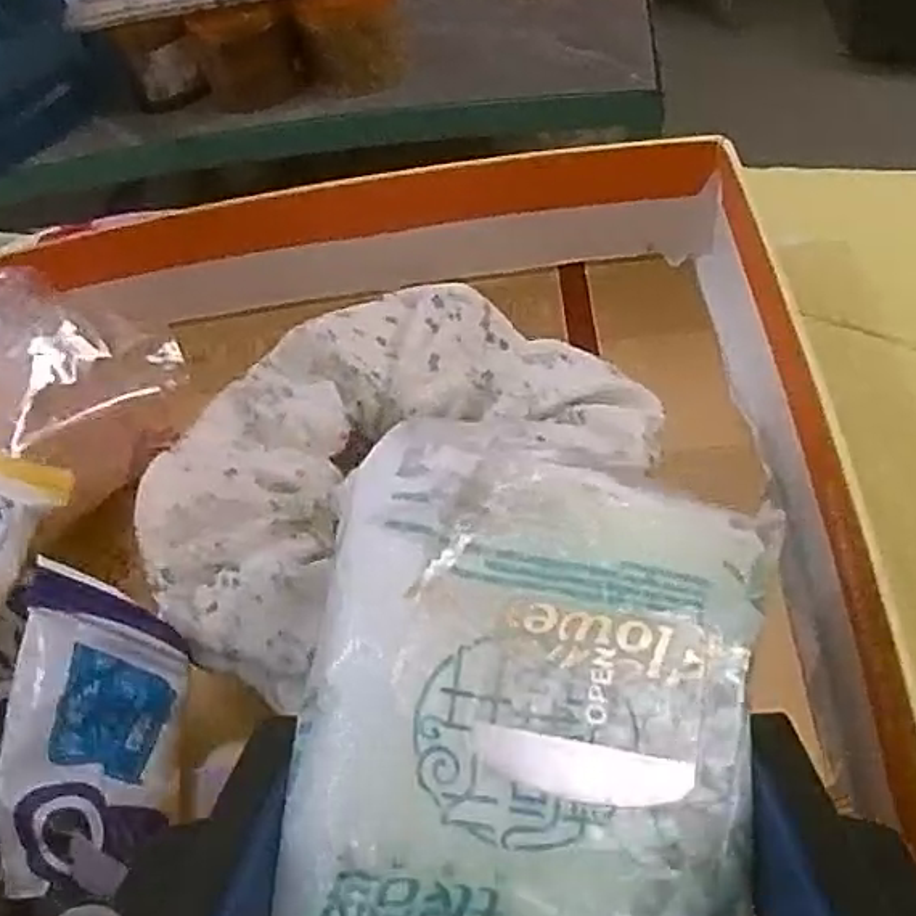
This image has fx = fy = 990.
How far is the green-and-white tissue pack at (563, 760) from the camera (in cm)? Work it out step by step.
True span ~ 4.8 cm
Opposite edges: (296, 747), (747, 770)
Span in pixels = sqrt((747 - 296)**2 + (770 - 747)**2) = 452 px
Depth = focal length * true span / span in pixels = 990 * 4.8 / 452 = 10.5 cm
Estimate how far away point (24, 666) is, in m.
0.13
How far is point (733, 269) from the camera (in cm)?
21.0
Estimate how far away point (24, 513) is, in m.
0.16
